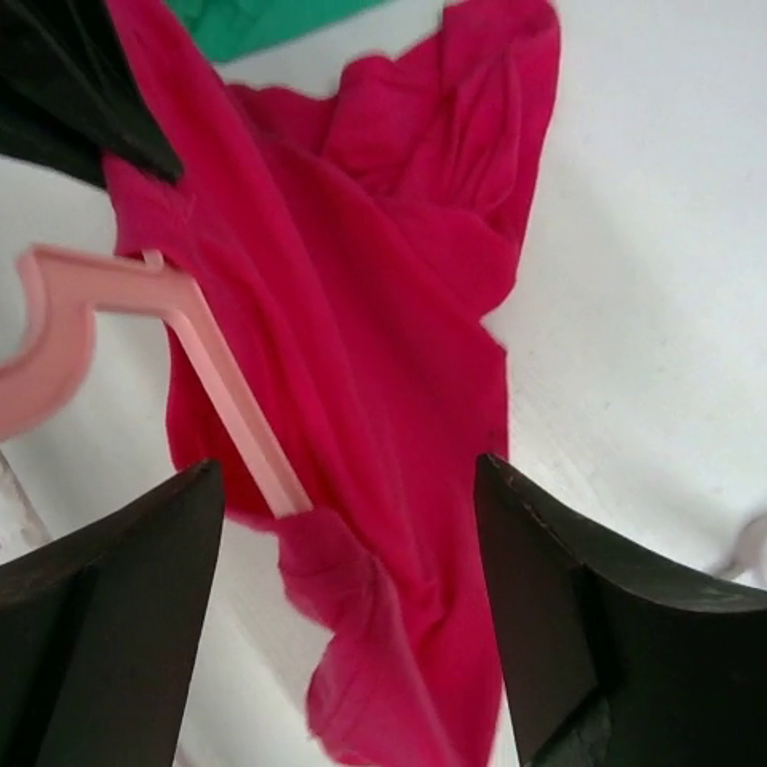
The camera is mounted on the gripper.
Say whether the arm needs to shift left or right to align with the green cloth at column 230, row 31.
Left
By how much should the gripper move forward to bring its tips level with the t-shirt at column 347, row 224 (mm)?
267mm
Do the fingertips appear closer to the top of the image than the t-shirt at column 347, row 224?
No
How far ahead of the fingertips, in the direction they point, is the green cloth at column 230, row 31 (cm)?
41.8cm
